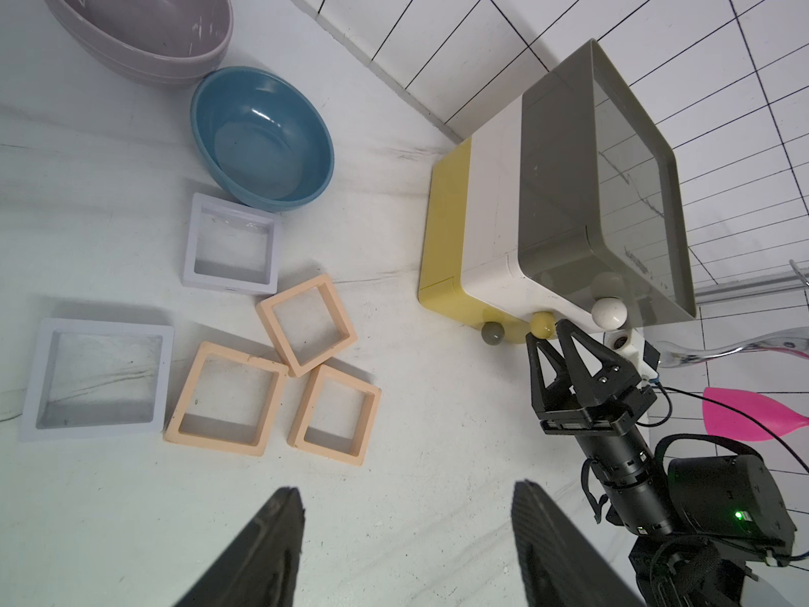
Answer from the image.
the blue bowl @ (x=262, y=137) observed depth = 0.325 m.
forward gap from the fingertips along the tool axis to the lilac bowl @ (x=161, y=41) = 0.285 m.
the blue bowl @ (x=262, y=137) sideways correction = Left by 0.128 m.
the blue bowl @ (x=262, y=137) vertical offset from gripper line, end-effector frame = Up by 0.075 m.
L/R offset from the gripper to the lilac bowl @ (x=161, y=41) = Left by 0.197 m.
